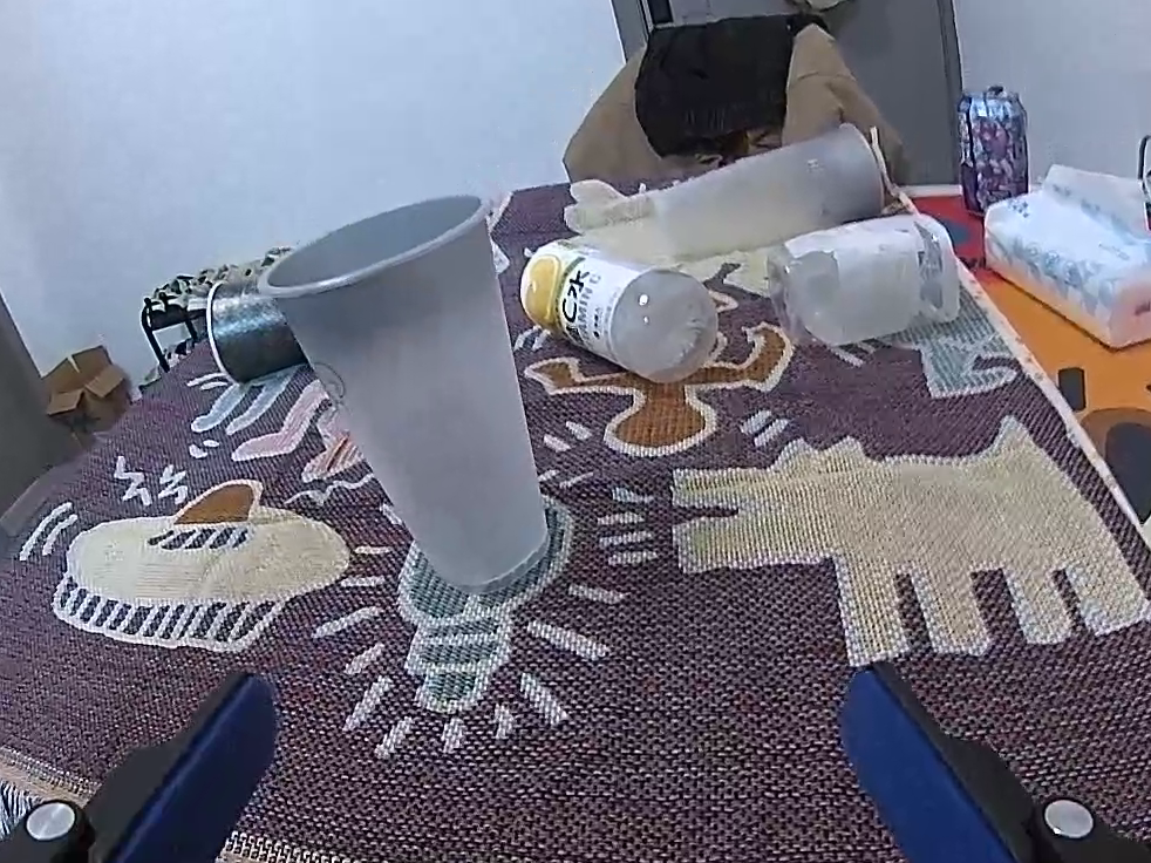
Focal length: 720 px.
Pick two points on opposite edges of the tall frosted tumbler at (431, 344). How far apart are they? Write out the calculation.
Real size: about 15.0 cm
Edges: (355, 222), (545, 528)
Apparent size = sqrt((545 - 355)^2 + (528 - 222)^2) = 360 px
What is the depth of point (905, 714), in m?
0.091
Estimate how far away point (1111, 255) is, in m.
0.318
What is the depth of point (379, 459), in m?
0.264
